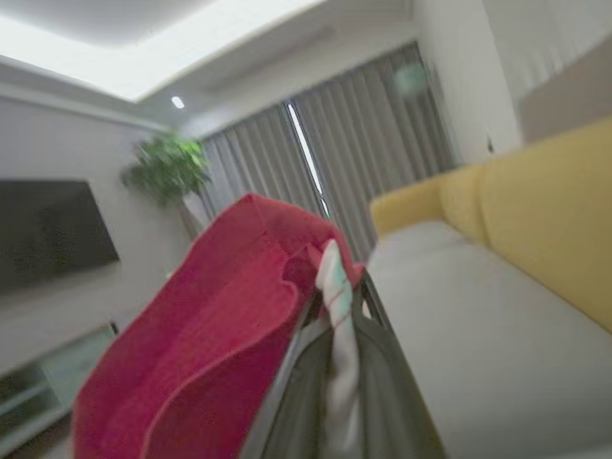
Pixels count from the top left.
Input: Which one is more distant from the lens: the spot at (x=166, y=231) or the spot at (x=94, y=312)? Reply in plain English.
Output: The spot at (x=166, y=231) is farther.
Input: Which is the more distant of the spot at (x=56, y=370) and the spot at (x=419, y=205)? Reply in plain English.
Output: The farther one is the spot at (x=419, y=205).
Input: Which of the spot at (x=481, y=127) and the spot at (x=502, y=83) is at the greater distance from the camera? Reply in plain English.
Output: That's the spot at (x=481, y=127).
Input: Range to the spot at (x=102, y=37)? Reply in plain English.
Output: Looks like 2.42 meters.
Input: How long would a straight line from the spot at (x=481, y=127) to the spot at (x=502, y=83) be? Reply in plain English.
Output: Best guess: 0.55 meters.
